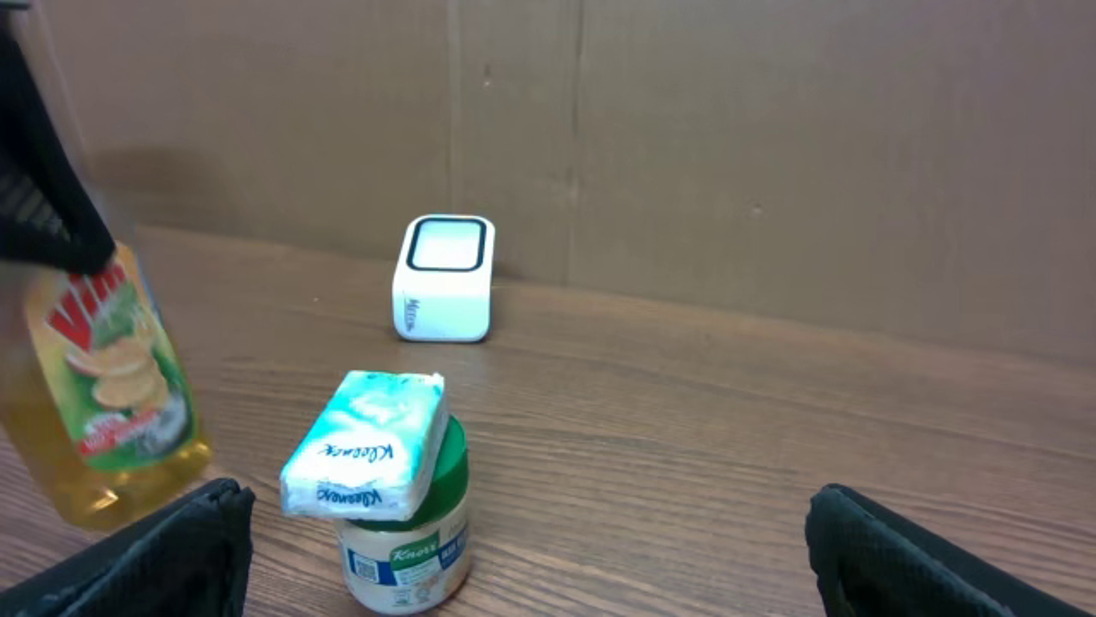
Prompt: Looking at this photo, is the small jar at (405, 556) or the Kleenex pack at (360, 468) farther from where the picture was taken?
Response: small jar

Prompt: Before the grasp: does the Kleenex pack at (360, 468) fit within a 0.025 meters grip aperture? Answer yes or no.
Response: no

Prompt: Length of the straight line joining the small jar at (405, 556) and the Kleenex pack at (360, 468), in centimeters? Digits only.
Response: 6

